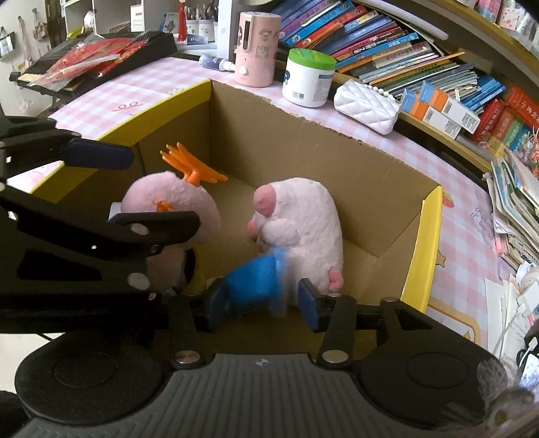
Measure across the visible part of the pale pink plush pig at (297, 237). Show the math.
True size ≈ 6.9 cm
Endpoints: (257, 243), (341, 231)
Apparent size = √((341 - 257)² + (243 - 231)²) = 85 px
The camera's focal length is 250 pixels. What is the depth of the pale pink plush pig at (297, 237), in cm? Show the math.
Depth = focal length × true size / apparent size = 250 × 6.9 / 85 = 20.3 cm
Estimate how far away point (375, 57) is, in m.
0.43
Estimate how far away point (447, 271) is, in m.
0.25
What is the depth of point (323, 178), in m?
0.22
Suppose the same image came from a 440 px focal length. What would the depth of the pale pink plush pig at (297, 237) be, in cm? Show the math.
Depth = focal length × true size / apparent size = 440 × 6.9 / 85 = 35.7 cm
